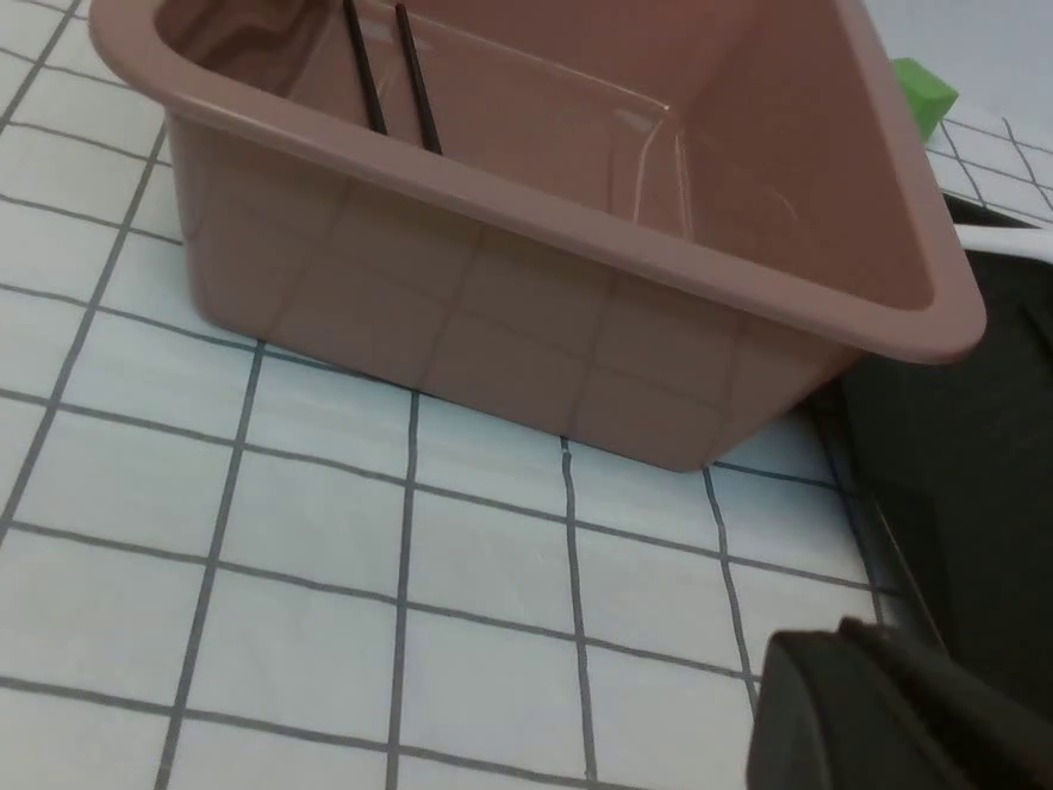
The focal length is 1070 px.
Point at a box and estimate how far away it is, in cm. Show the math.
Pixel: (554, 309)
Edge pixels: (182, 235), (957, 235)
Size in the image = 957 - 182 = 775 px
Real size ≈ 21.0 cm
Depth = focal length * real size / size in the image = 1070 * 21.0 / 775 = 29.0 cm
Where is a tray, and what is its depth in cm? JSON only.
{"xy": [1017, 478], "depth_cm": 37.1}
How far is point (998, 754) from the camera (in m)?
0.091
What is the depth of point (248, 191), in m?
0.260
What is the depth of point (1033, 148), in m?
0.621
